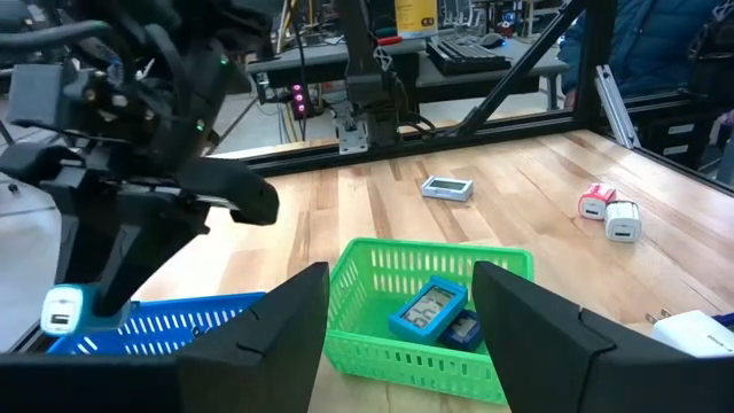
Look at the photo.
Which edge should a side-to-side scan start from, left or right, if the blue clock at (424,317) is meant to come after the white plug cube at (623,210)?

right

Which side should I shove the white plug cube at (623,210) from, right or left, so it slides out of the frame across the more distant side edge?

right

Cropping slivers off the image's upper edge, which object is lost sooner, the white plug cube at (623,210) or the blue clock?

the white plug cube

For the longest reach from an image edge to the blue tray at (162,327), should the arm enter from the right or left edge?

right

